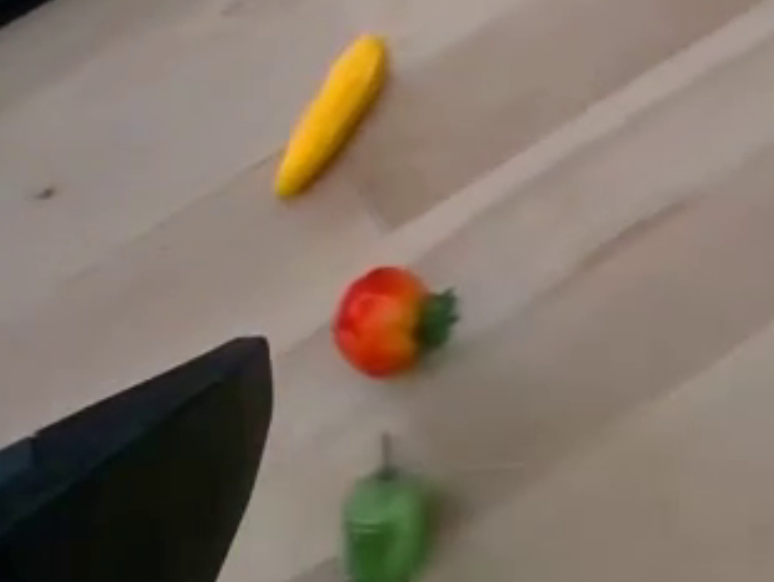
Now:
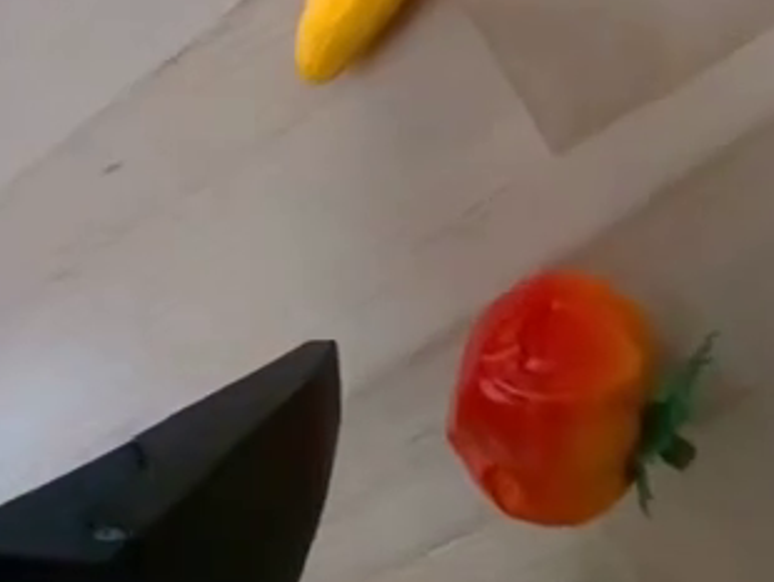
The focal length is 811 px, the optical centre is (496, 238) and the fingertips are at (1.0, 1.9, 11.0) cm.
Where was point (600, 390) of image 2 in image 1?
[401, 301]
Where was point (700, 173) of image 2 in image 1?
[448, 242]
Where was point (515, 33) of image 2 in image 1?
[368, 183]
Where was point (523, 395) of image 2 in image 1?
[370, 303]
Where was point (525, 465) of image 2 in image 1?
[371, 333]
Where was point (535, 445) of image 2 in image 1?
[375, 323]
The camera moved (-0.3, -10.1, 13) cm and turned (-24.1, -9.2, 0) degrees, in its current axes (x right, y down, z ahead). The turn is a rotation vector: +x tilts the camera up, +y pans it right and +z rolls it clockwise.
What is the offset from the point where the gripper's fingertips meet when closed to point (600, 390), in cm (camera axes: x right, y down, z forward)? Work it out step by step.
Same point in image 1: (401, 301)
Lens distortion: small
With the camera's turn undone = (401, 301) rotated by (24.1, 9.2, 0) degrees = (532, -52)
Shift in y = -52 - 390 = -442 px
Pixels from centre = -52 - 238 = -290 px
Depth = (focal length * move down - pixels from centre * move ahead) / shift = (811 * (-10.1) - (-290) * 13) / (-442) = (-8191.1 - (-3770)) / (-442) = -4421.1 / (-442) = 10.0 cm
Right of the camera = (x - centre x) * depth / focal length = (600 - 496) * 10.0 / 811 = 1.3 cm
Down from the camera = (y - centre y) * depth / focal length = (390 - 238) * 10.0 / 811 = 1.9 cm
Offset = (right, down, depth) - fingertips = (1.3, 1.9, 10.0) - (1.0, 1.9, 11.0) = (0.3, 0.0, -1.0) cm
Between the fingers? yes
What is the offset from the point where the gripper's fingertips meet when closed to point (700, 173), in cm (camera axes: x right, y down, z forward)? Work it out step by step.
Same point in image 1: (448, 242)
Lens distortion: small
With the camera's turn undone = (448, 242) rotated by (24.1, 9.2, 0) degrees = (582, -121)
Shift in y = -121 - 173 = -294 px
Pixels from centre = -121 - 238 = -359 px
Depth = (focal length * move down - pixels from centre * move ahead) / shift = (811 * (-10.1) - (-359) * 13) / (-294) = (-8191.1 - (-4667)) / (-294) = -3524.1 / (-294) = 12.0 cm
Right of the camera = (x - centre x) * depth / focal length = (700 - 496) * 12.0 / 811 = 3.0 cm
Down from the camera = (y - centre y) * depth / focal length = (173 - 238) * 12.0 / 811 = -1.0 cm
Offset = (right, down, depth) - fingertips = (3.0, -1.0, 12.0) - (1.0, 1.9, 11.0) = (2.0, -2.9, 1.0) cm
Between the fingers? no
